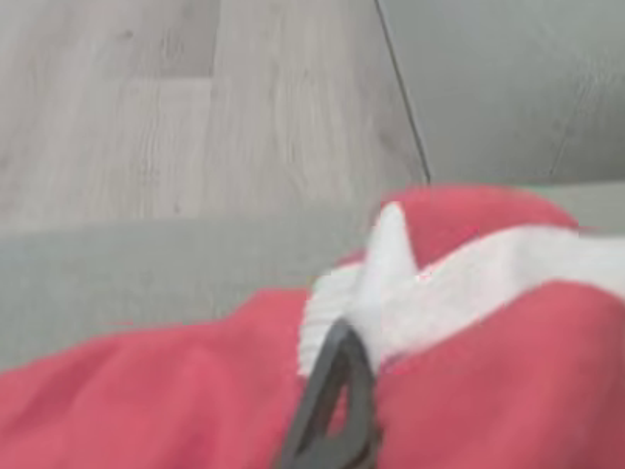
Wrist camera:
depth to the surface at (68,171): 38.5 inches.
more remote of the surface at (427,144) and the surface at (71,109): The surface at (71,109).
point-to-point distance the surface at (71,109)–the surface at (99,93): 1.9 inches.
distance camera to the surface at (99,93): 43.9 inches.
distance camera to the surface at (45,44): 48.6 inches.
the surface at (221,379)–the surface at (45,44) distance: 45.8 inches.
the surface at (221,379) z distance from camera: 7.5 inches.
